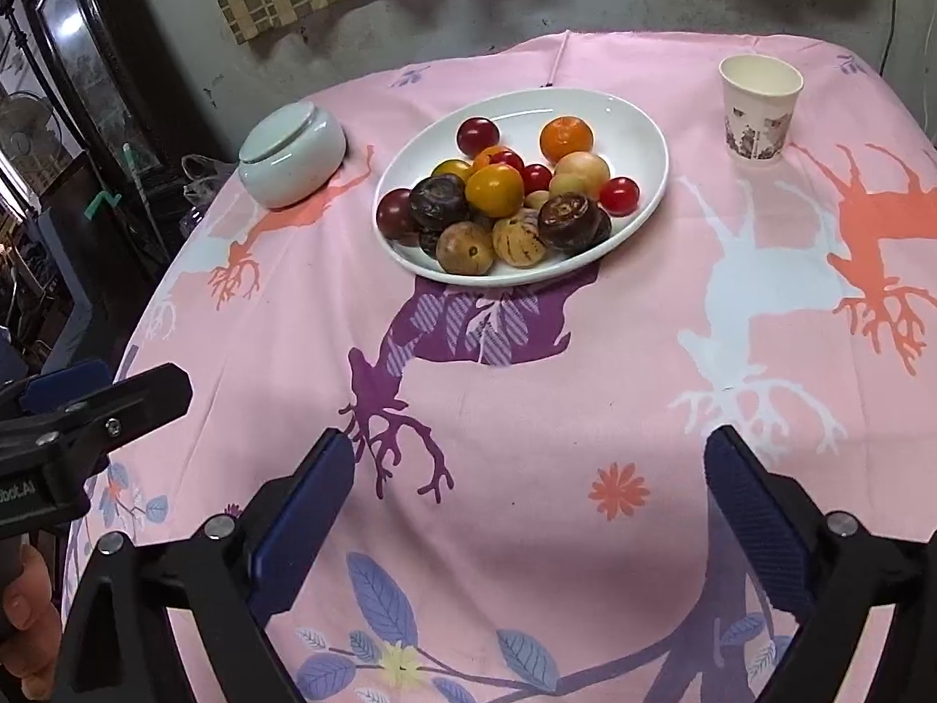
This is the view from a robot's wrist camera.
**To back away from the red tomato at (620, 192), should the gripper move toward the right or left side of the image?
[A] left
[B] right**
[A] left

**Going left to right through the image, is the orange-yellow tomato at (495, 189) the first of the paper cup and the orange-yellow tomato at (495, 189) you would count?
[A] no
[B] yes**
[B] yes

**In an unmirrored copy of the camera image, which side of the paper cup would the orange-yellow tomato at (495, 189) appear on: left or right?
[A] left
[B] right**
[A] left

